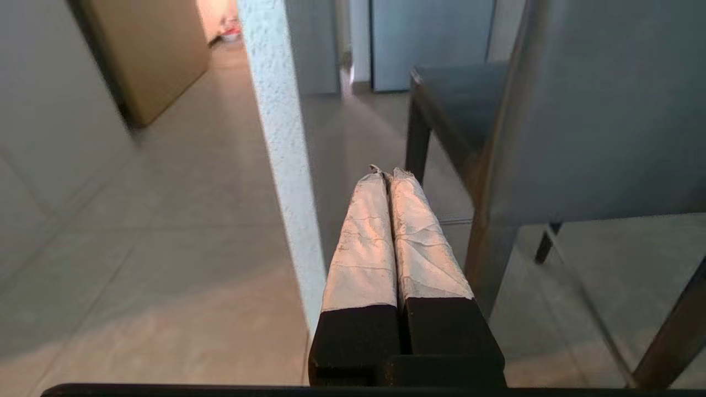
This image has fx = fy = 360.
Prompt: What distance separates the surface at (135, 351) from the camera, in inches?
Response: 34.3 inches

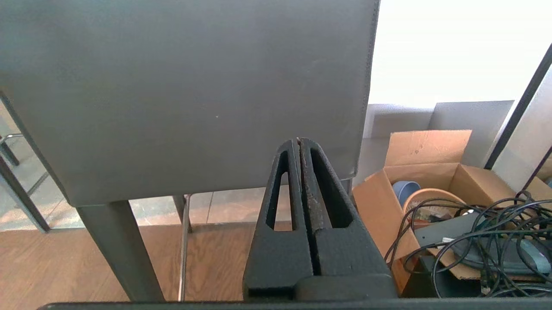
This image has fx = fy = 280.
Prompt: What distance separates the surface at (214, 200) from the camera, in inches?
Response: 42.8 inches

